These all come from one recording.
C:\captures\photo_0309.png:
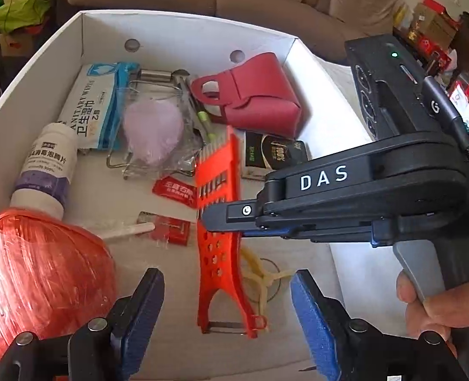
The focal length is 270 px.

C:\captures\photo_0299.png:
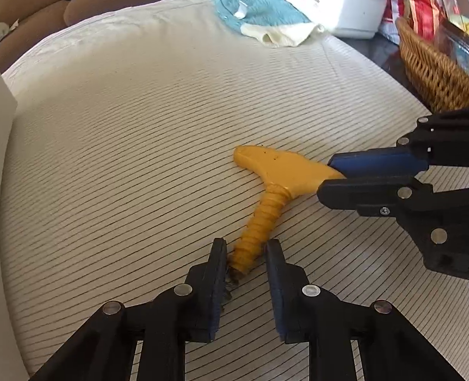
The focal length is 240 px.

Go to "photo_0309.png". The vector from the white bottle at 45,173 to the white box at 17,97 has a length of 7.0 cm.
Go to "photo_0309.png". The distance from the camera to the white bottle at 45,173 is 16.8 cm.
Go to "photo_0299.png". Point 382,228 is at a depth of 13.8 cm.
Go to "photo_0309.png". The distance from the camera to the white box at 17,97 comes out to 14.7 cm.
